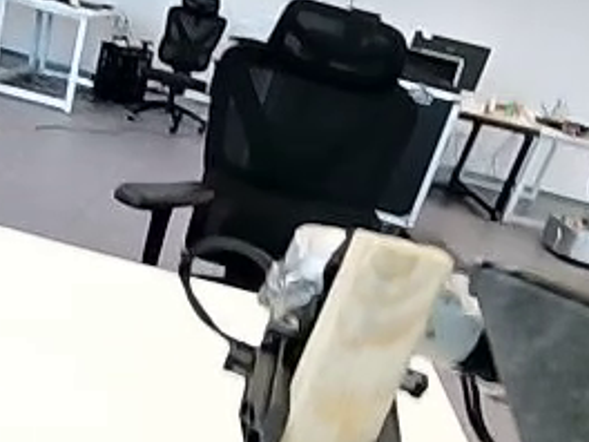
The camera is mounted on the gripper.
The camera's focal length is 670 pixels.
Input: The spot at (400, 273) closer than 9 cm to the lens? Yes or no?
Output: no
